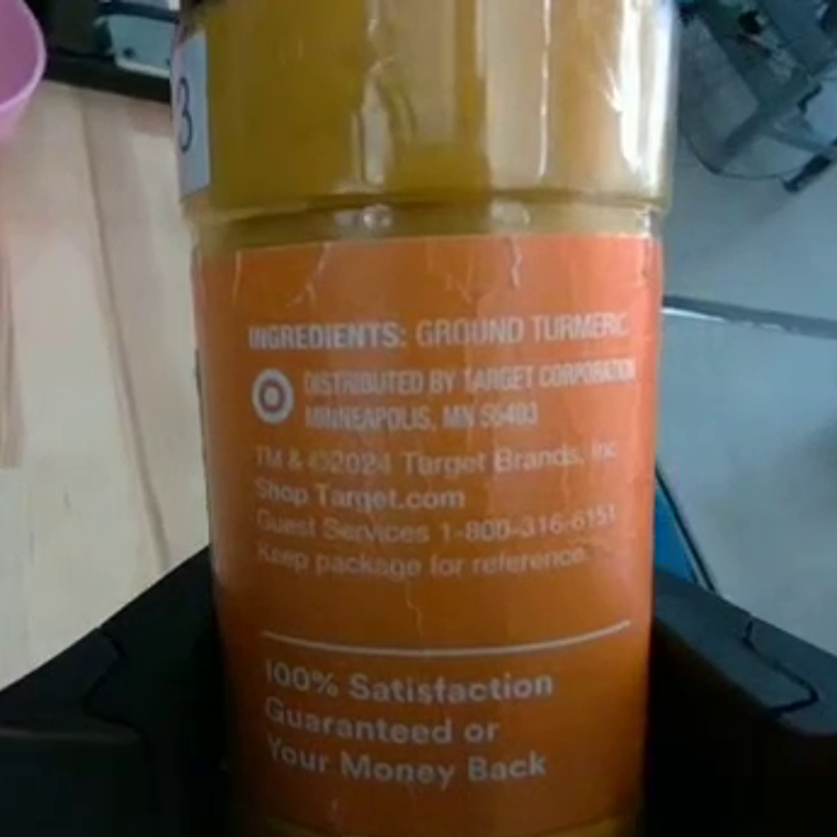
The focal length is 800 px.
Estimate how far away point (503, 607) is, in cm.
6.5
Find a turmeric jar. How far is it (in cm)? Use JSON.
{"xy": [423, 137], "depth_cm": 6.1}
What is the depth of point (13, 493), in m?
0.365
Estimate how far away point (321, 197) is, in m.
0.063
